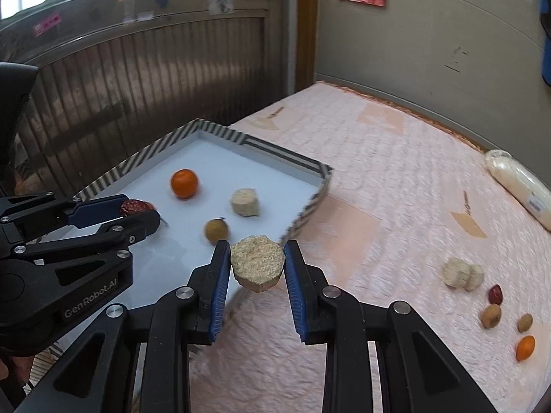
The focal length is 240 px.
hey, quick one: which side does the orange located at column 184, row 181 need to scoot toward to be centred horizontally in the picture?
A. left
B. right
Answer: B
Is the quilted pink cloth bed cover located at column 395, row 214 on the right-hand or left-hand side of the orange located at column 184, row 181 in this picture?
A. left
B. right
Answer: B
Is the orange located at column 184, row 181 less broad than 2.7 inches?
A. No
B. Yes
Answer: B
